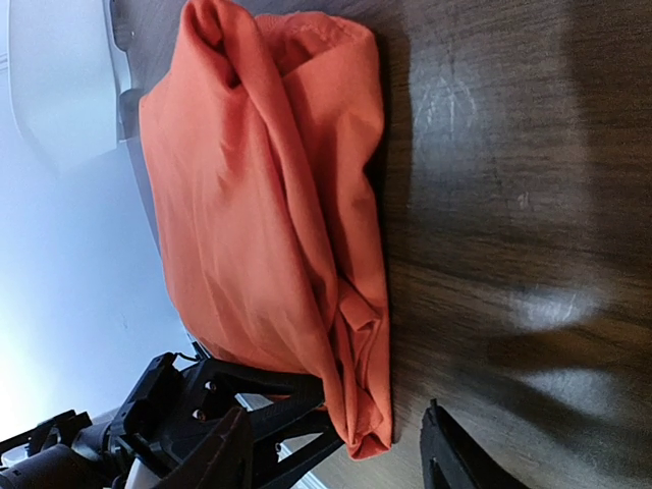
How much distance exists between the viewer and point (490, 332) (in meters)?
0.084

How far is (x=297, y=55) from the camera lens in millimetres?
85

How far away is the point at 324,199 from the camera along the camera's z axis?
100 mm

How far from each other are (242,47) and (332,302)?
3.24 inches

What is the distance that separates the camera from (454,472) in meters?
0.063

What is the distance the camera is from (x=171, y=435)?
0.130 metres

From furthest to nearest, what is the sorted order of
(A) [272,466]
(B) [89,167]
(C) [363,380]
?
1. (B) [89,167]
2. (A) [272,466]
3. (C) [363,380]

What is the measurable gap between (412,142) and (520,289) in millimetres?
45

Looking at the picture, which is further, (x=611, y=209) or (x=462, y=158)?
(x=462, y=158)

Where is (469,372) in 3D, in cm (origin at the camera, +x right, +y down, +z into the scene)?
(4.2, 3.9, 9.4)

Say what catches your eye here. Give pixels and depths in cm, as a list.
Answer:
- shirt [265,204]: 10.1 cm

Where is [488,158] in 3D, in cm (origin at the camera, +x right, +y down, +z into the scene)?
(3.4, -1.8, 6.8)

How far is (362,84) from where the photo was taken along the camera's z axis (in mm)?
78

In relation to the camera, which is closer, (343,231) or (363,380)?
(343,231)

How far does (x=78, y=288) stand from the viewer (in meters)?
0.635

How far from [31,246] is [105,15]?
52.2 cm

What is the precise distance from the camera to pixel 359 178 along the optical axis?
0.092m

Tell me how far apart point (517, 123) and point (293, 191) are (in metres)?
0.058
